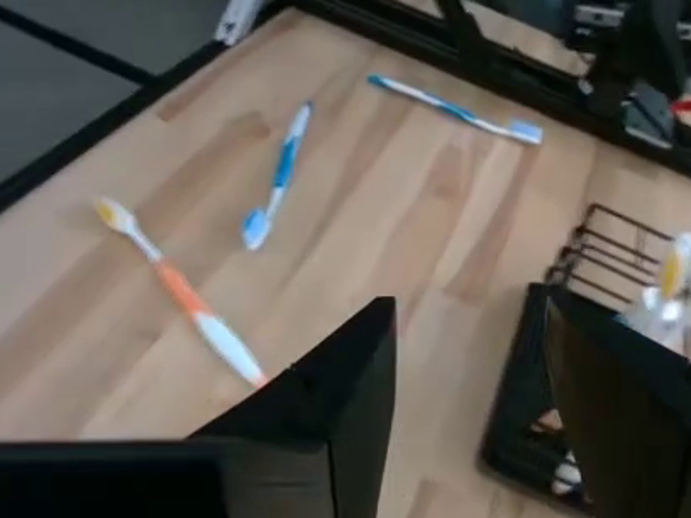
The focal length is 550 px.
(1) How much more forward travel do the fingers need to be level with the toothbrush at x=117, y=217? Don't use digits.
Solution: twenty-five centimetres
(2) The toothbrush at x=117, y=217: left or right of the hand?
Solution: left
